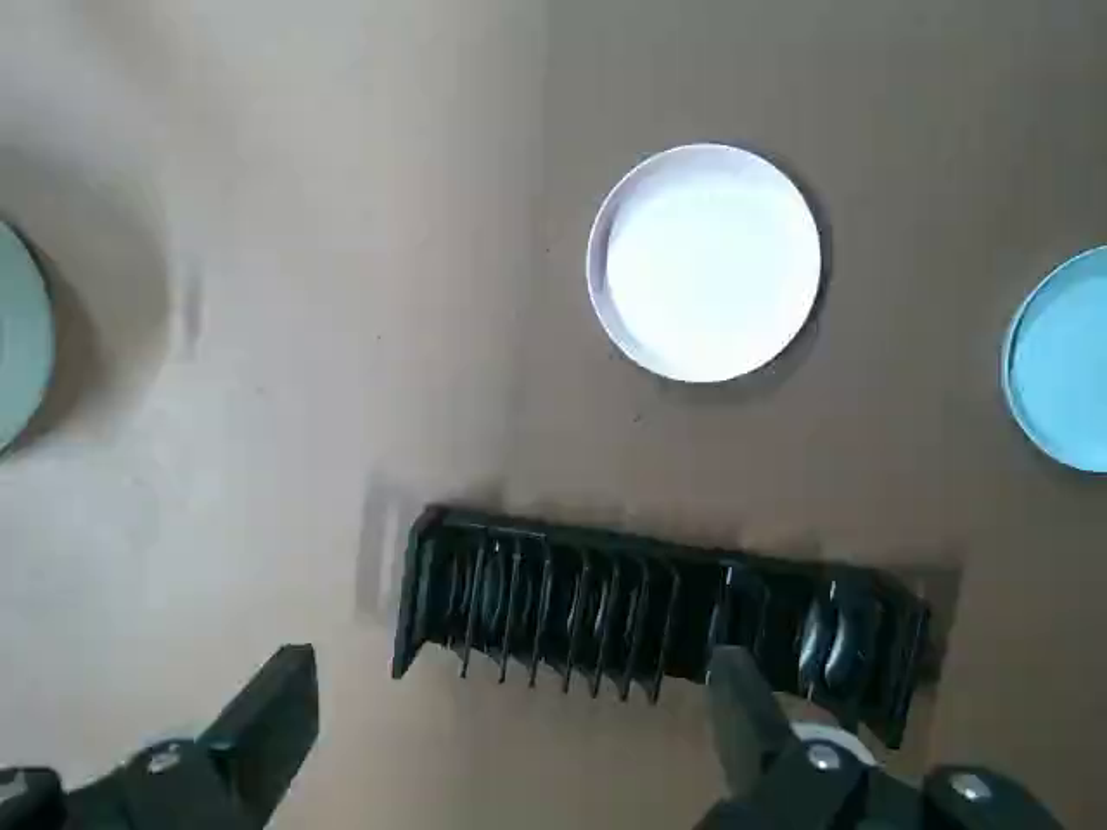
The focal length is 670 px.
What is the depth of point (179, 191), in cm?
54.7
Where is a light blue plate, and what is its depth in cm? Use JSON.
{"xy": [1055, 346], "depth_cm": 55.1}
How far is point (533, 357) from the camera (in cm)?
55.9
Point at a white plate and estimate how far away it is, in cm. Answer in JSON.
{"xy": [704, 258], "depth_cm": 54.8}
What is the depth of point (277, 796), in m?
0.12
